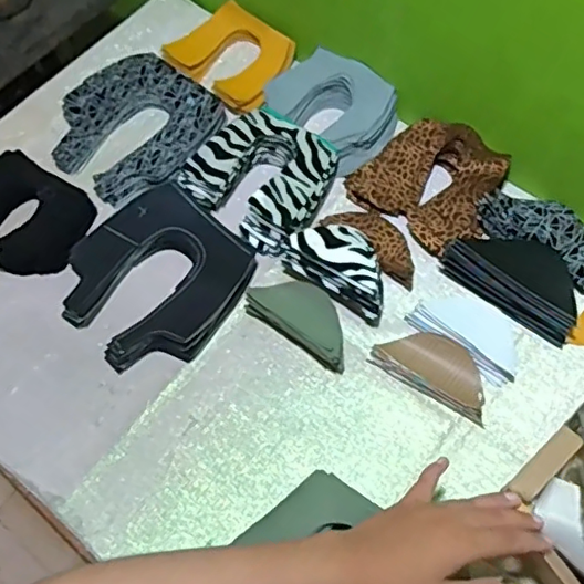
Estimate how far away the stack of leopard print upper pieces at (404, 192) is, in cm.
72.9
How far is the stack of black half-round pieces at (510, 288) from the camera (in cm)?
67.6
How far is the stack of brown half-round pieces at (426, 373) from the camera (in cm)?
64.4
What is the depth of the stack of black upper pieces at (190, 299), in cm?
70.3
